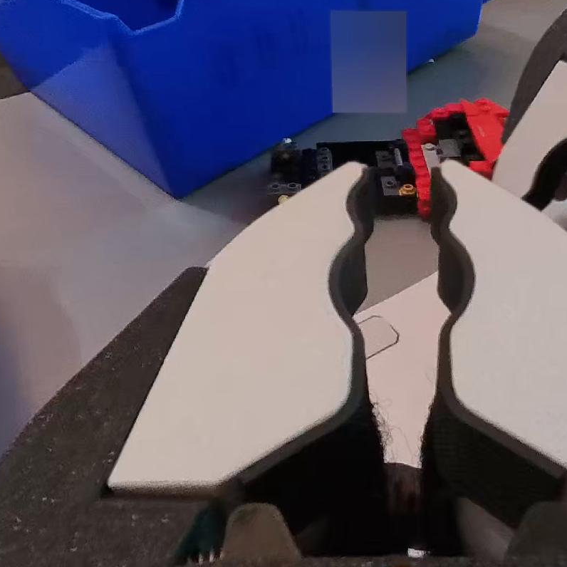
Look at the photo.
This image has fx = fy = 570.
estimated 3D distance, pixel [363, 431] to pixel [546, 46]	19.2 centimeters
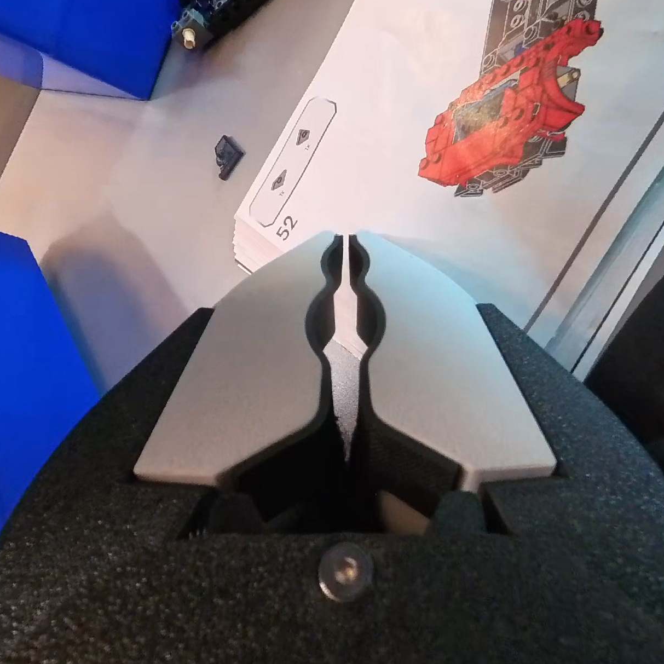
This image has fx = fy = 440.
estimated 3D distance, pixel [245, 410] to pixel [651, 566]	5.8 centimeters
